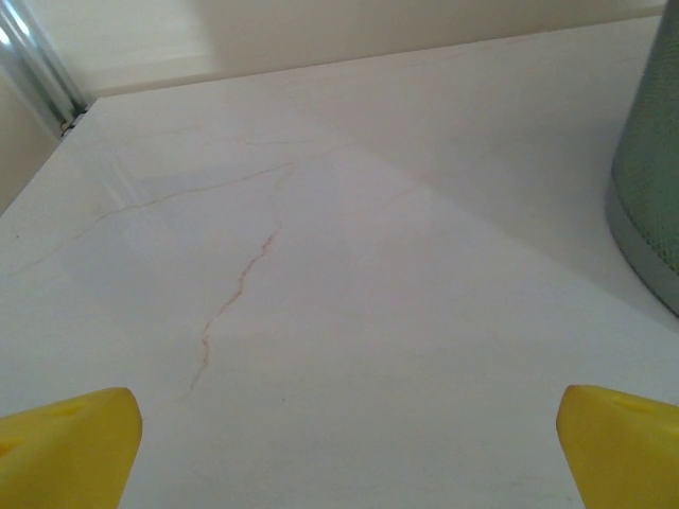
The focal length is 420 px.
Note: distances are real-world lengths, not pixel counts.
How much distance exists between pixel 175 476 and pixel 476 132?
0.256 metres

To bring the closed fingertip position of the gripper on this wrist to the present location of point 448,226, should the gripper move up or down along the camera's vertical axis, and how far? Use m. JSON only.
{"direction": "up", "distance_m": 0.049}

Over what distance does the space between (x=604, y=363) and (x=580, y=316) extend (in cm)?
2.2

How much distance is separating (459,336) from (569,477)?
0.062m

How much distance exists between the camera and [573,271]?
0.191m

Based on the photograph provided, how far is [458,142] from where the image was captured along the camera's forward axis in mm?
272

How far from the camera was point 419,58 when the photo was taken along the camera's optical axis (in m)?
0.367

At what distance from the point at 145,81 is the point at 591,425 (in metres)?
0.487

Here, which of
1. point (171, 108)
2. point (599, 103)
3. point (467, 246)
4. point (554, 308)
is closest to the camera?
point (554, 308)

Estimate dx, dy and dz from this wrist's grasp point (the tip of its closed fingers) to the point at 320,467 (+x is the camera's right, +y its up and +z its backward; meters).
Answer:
(-0.009, -0.043, -0.057)

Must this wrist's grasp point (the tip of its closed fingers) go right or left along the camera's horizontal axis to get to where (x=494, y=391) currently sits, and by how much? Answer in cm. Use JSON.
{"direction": "right", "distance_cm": 5.8}

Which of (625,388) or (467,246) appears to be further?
(467,246)

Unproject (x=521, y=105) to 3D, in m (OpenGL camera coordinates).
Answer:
(0.128, 0.104, -0.292)

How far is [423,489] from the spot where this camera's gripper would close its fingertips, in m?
0.071

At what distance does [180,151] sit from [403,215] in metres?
0.192

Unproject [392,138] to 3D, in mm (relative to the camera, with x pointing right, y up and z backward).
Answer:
(36, 80, -287)

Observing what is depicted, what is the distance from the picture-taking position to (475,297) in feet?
0.622

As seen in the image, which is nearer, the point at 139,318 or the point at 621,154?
the point at 621,154

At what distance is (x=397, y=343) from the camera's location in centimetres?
18.0

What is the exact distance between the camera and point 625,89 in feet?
0.940

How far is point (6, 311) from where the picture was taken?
0.754 feet

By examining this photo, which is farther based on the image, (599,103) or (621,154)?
(599,103)

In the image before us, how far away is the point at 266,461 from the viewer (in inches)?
6.10

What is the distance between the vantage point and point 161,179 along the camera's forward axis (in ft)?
0.979

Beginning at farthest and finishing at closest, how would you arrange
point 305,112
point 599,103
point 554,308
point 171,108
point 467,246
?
point 171,108 → point 305,112 → point 599,103 → point 467,246 → point 554,308

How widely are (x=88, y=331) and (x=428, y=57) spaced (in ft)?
1.097

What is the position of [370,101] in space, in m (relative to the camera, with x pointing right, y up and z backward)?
(0.024, 0.120, -0.327)
